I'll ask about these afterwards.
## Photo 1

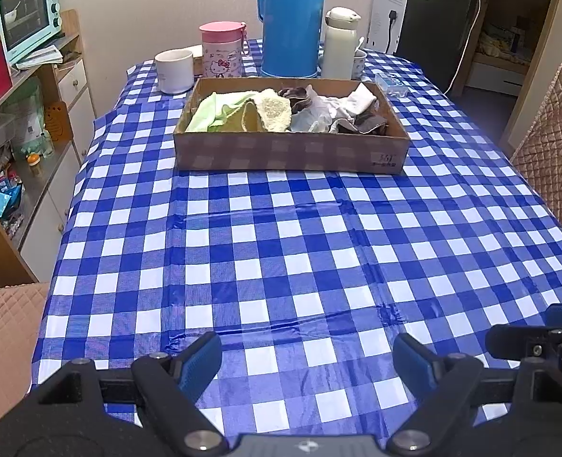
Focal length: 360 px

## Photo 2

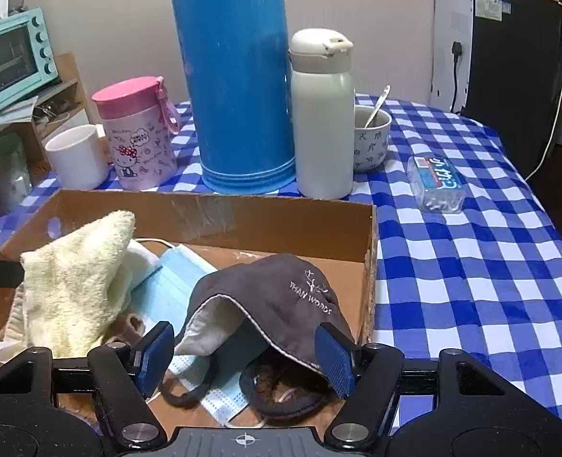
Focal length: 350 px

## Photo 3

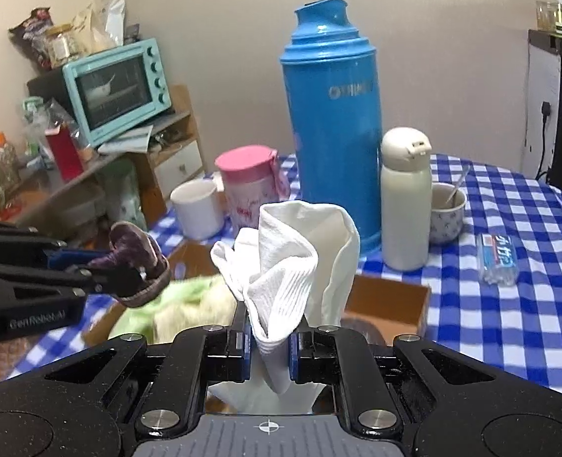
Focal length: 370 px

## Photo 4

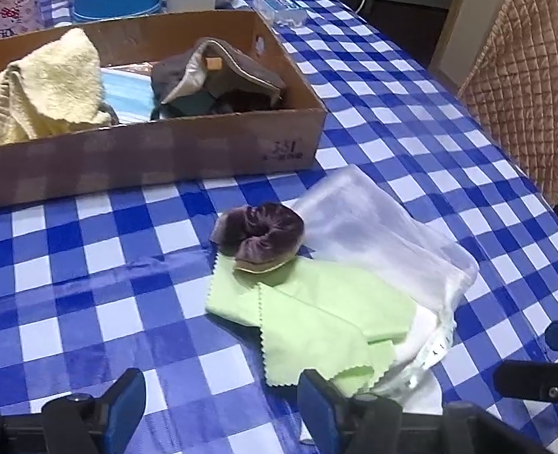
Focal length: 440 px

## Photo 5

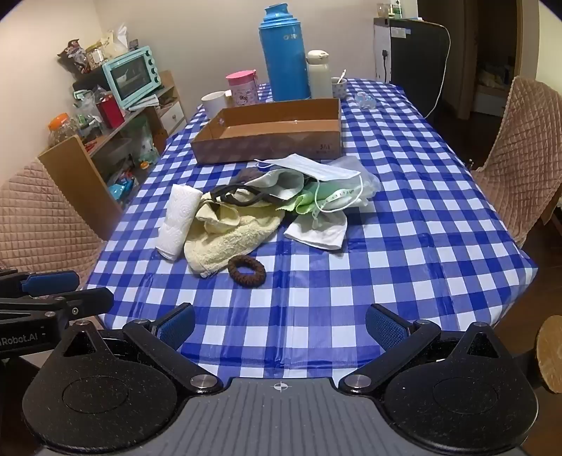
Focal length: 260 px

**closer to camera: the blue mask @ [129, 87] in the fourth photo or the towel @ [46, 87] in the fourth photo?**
towel

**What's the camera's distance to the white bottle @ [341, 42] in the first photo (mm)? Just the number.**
663

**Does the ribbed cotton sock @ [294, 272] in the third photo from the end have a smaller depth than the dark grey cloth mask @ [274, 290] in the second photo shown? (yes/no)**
yes

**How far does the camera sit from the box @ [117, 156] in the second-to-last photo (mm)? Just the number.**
313

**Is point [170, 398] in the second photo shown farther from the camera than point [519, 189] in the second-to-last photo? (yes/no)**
no

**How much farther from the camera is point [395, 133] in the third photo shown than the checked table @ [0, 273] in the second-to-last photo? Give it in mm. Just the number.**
154

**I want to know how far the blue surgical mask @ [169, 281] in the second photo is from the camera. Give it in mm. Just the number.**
313

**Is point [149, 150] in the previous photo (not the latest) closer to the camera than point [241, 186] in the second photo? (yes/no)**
yes

